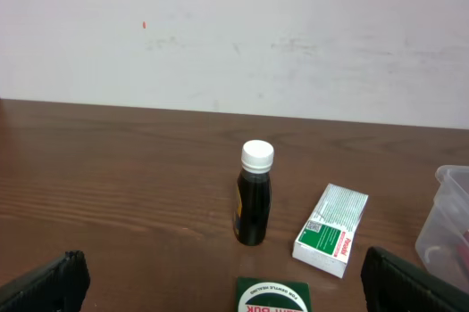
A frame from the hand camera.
Query: Which border of the frame, right or left, lies nearest the container at pixel (x=459, y=241)?
Result: right
Query: Which image half, right or left, should the arm drop a lid in so it shares a side with the white-and-green box at pixel (x=324, y=241)?
Result: right
Query: If you stood in front of the camera looking at it, would the container at pixel (x=459, y=241) be on your right?
Result: no
